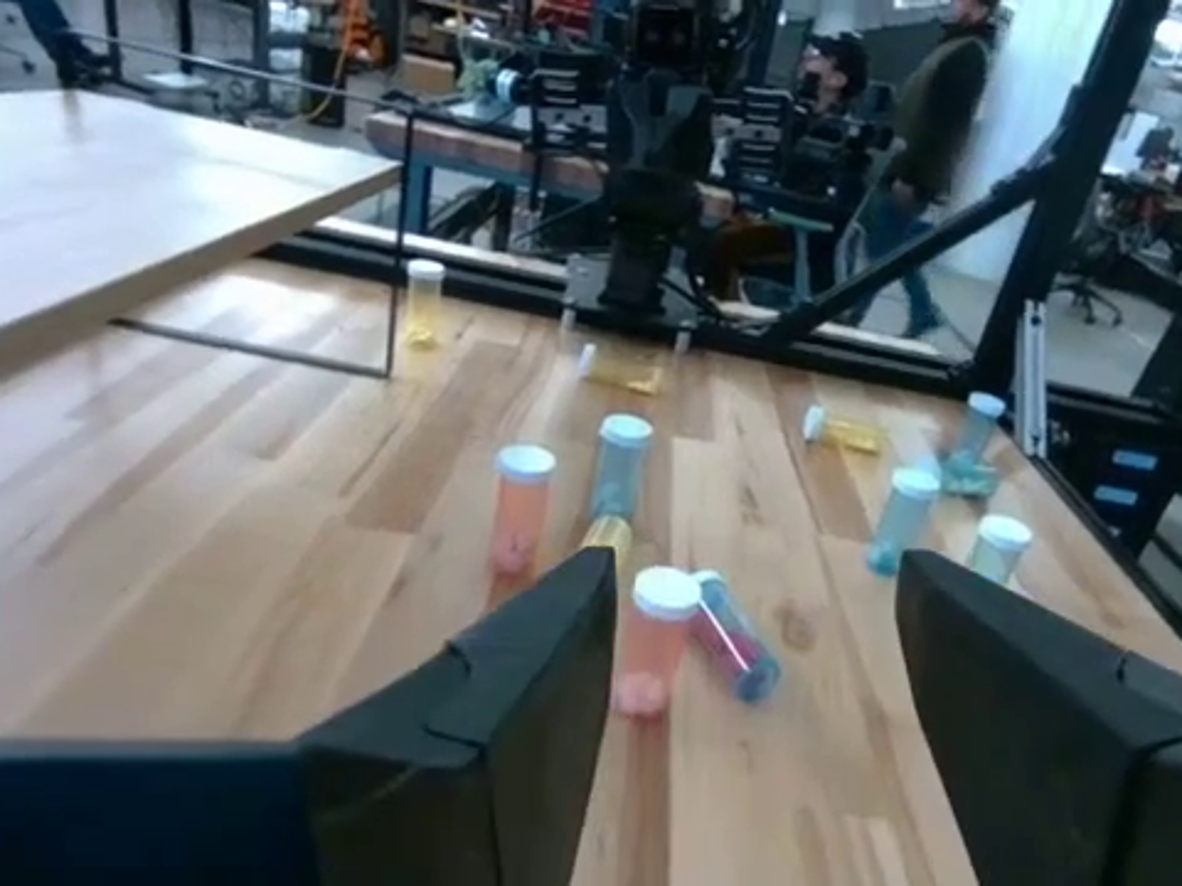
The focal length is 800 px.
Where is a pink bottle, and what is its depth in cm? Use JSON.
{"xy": [528, 463], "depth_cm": 36.6}
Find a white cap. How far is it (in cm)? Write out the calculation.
Position in the image: (663, 586)
Edges: (634, 594), (700, 594)
Apparent span = 700 - 634 = 66 px
Actual span ≈ 2.5 cm
Depth = focal length × actual span / apparent span = 800 × 2.5 / 66 = 30.3 cm
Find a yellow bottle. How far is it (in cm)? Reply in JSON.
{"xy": [855, 434], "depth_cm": 62.5}
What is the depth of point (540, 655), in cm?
7.2
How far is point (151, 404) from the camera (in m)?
0.45
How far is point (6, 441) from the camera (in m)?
0.39
